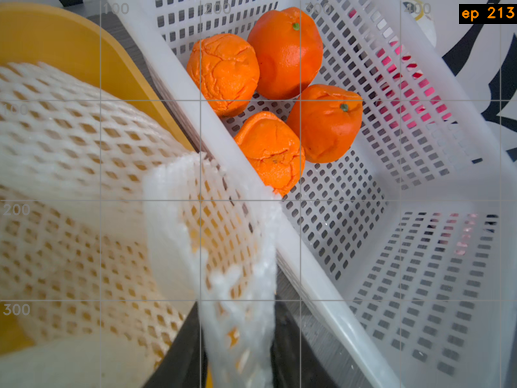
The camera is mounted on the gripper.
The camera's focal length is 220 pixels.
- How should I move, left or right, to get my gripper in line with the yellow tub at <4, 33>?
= left
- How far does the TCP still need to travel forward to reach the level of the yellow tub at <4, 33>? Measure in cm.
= 7.2
